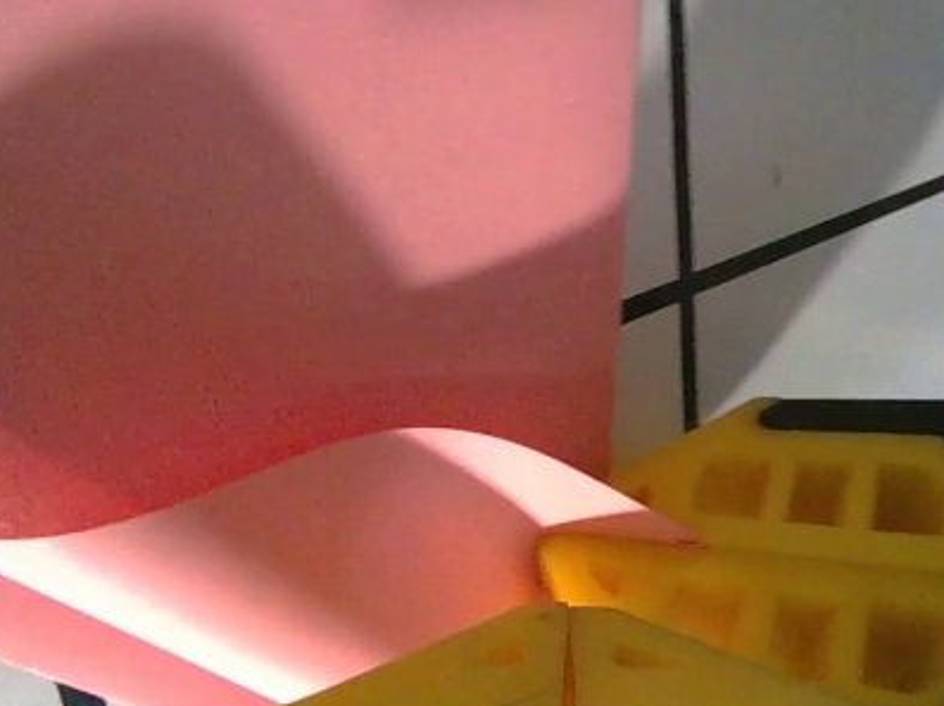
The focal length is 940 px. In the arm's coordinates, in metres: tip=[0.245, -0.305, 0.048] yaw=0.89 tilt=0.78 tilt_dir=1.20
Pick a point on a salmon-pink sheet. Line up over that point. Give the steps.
Salmon-pink sheet: at (212, 53)
Going straight down, the gripper lands at: (373, 532)
Offset right in the picture ≈ -0.014 m
Offset up in the picture ≈ 0.058 m
Picture right, in the arm's axes = (cos(yaw), sin(yaw)) = (cos(0.89), sin(0.89)) = (0.629, 0.777)
Picture up, in the arm's axes = (-sin(yaw), cos(yaw)) = (-0.777, 0.629)
Move = offset right × picture right + offset up × picture up = -0.014 × (0.629, 0.777) + 0.058 × (-0.777, 0.629) = (-0.054, 0.026) m
Target = tip + move = (0.245, -0.305) + (-0.054, 0.026) = (0.191, -0.279) m
Distance to move = √((-0.054)² + 0.026²) = 0.060 m
Lined up to begin with (within 0.02 m)? 0.060 ≥ 0.02, so no
